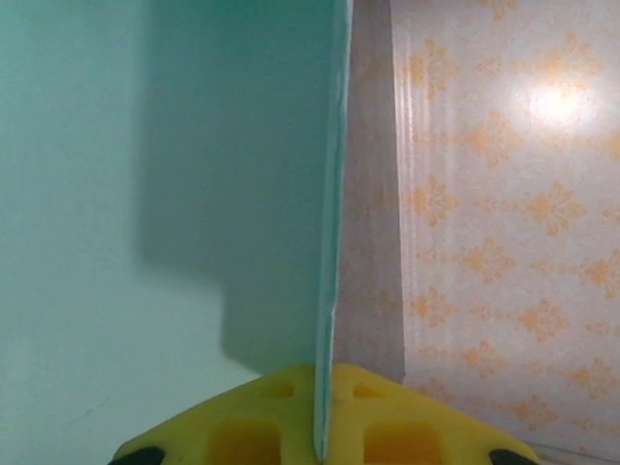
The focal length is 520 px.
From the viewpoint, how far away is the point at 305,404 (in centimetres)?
7.9

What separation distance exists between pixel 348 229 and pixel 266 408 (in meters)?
0.34

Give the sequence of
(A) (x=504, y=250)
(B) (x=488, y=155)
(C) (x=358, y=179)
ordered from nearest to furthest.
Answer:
(C) (x=358, y=179) < (B) (x=488, y=155) < (A) (x=504, y=250)

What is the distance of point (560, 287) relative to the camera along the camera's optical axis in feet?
1.83

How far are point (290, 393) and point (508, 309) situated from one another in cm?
56.5

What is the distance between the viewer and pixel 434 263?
603 millimetres

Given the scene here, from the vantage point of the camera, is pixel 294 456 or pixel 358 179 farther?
pixel 358 179

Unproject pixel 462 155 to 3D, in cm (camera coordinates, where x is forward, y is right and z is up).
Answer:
(52.6, 15.7, 7.9)

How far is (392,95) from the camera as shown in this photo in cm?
51.0

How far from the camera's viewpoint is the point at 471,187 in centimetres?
54.0

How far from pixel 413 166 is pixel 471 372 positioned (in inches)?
11.17

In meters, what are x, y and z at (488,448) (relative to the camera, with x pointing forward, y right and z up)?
(0.066, 0.022, -0.027)

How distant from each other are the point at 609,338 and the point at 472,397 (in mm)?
191

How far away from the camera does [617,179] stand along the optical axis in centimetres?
48.0

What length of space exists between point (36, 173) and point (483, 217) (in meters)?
0.49

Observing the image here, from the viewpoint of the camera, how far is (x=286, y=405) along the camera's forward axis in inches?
3.06

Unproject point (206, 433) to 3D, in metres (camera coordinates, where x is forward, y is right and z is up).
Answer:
(0.071, -0.014, -0.026)

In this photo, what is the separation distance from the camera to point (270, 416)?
75 millimetres

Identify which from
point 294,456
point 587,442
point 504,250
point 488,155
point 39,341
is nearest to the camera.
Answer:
point 294,456

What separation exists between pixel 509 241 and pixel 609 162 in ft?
0.42

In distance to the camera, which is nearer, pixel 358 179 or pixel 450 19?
pixel 358 179

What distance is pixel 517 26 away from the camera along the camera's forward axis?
447 millimetres
